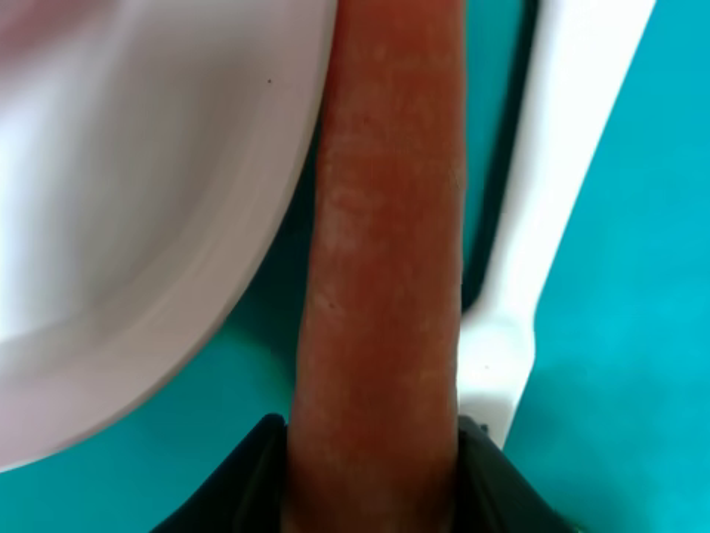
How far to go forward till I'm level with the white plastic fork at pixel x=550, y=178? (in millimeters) 18 mm
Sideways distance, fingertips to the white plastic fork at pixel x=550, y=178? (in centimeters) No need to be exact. 4 cm to the right
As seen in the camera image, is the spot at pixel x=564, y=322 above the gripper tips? Yes
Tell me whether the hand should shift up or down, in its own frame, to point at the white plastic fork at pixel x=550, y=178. Up
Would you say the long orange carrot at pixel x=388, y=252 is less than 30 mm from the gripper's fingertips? No
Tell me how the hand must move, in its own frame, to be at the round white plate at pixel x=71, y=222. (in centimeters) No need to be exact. 6 cm to the left, 4 cm up, 2 cm forward
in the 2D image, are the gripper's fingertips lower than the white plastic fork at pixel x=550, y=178 Yes
